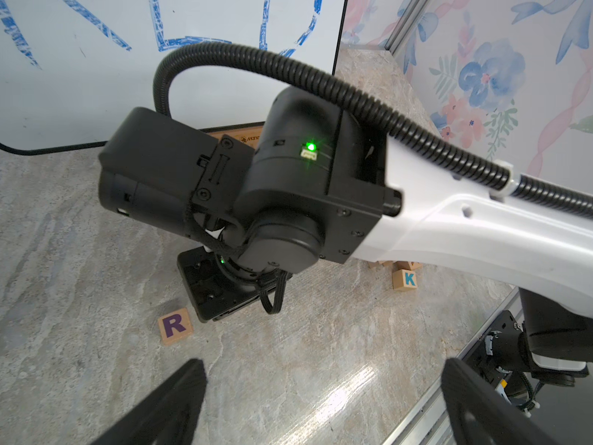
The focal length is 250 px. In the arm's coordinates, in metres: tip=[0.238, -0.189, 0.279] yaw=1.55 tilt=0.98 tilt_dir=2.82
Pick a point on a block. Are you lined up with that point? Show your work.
Block: pixel (173, 323)
Where the gripper would land if lowered straight down: (242, 358)
Gap right in the image ~ -0.082 m
Gap up in the image ~ 0.034 m
Image right, in the arm's axes = (cos(yaw), sin(yaw)) = (cos(1.55), sin(1.55)) = (0.021, 1.000)
Image up, in the arm's axes = (-sin(yaw), cos(yaw)) = (-1.000, 0.021)
Move = gap right * image right + gap up * image up = -0.082 * (0.021, 1.000) + 0.034 * (-1.000, 0.021) = (-0.036, -0.081) m
New position = tip + move = (0.238, -0.189) + (-0.036, -0.081) = (0.202, -0.270) m
Length of the move = sqrt((-0.036)**2 + (-0.081)**2) = 0.089 m
Lined up (within 0.02 m)? 0.089 >= 0.02, so no
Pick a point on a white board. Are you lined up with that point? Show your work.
White board: pixel (67, 58)
Where the gripper would land if lowered straight down: (242, 358)
Gap right in the image ~ -0.207 m
Gap up in the image ~ 0.244 m
Image right, in the arm's axes = (cos(yaw), sin(yaw)) = (cos(1.55), sin(1.55)) = (0.021, 1.000)
Image up, in the arm's axes = (-sin(yaw), cos(yaw)) = (-1.000, 0.021)
Move = gap right * image right + gap up * image up = -0.207 * (0.021, 1.000) + 0.244 * (-1.000, 0.021) = (-0.248, -0.202) m
New position = tip + move = (0.238, -0.189) + (-0.248, -0.202) = (-0.010, -0.391) m
Length of the move = sqrt((-0.248)**2 + (-0.202)**2) = 0.320 m
Lined up (within 0.02 m)? 0.320 >= 0.02, so no
